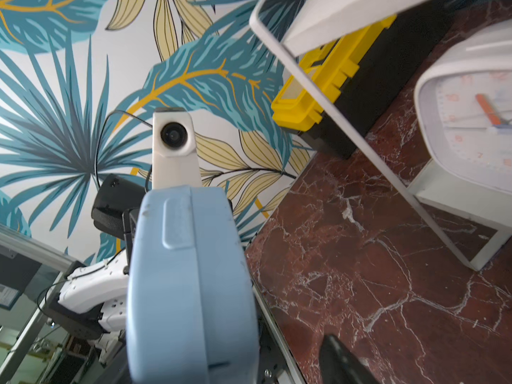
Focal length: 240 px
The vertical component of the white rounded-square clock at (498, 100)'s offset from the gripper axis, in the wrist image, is 0.078 metres up.
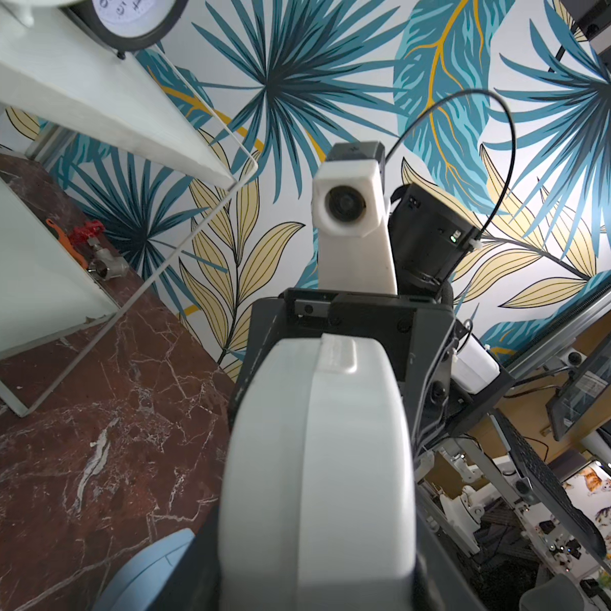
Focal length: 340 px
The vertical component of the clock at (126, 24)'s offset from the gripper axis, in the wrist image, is 0.141 metres up.
